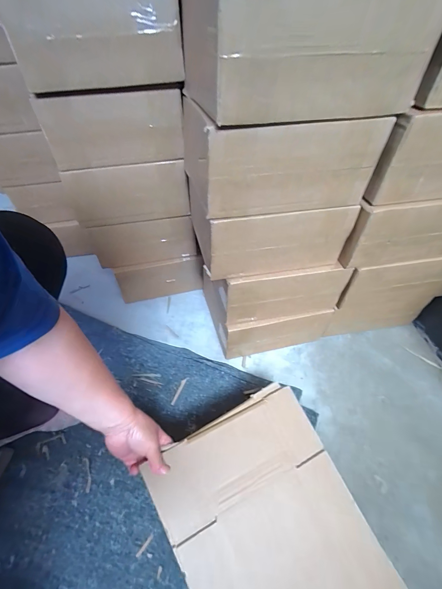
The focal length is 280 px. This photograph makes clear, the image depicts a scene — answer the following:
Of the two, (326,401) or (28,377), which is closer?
(28,377)

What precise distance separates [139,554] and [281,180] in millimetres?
641

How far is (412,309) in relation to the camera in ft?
2.37

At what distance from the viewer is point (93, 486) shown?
19.93 inches

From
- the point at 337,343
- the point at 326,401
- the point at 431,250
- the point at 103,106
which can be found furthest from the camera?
the point at 337,343

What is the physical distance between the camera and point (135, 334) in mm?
752

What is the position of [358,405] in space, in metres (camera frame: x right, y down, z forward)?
(0.309, 0.255, 0.652)

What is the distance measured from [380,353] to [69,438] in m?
0.76

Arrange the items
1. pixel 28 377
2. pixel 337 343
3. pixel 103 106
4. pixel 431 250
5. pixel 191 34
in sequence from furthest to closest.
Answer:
pixel 337 343 → pixel 431 250 → pixel 103 106 → pixel 191 34 → pixel 28 377

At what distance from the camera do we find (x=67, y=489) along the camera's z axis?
19.63 inches

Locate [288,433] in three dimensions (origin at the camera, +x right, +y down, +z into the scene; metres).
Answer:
(0.120, 0.255, 0.512)

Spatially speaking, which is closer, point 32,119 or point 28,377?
point 28,377

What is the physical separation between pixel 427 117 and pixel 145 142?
455 mm

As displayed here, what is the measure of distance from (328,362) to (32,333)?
0.65m

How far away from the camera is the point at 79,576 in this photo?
424 mm

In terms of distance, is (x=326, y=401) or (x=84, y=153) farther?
(x=326, y=401)

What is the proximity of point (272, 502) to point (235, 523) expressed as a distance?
7.0 centimetres

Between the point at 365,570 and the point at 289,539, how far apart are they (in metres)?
0.12

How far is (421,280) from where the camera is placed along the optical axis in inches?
24.97

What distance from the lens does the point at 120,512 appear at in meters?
0.48

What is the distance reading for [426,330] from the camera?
767mm

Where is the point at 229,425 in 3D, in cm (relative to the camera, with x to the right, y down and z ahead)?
(1.3, 23.6, 49.7)

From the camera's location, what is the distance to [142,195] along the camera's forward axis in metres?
0.63
